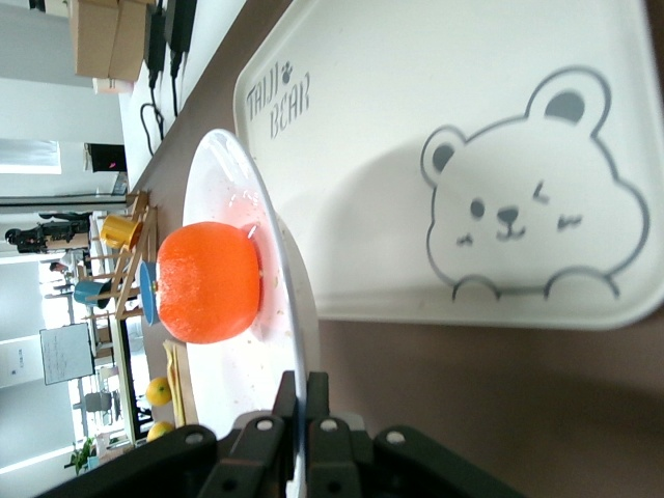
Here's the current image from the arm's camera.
> can you tell me if the white plate at (236, 372) is down or up from the orange at (209, 285) in the picture?
Down.
> The gripper's maximum opening is 10 cm. Is the orange at (209, 285) too wide to go between the fingers?
No.
> Which horizontal direction should the orange at (209, 285) be moved so that it is in the centre of the image, not off to one side?
Right.
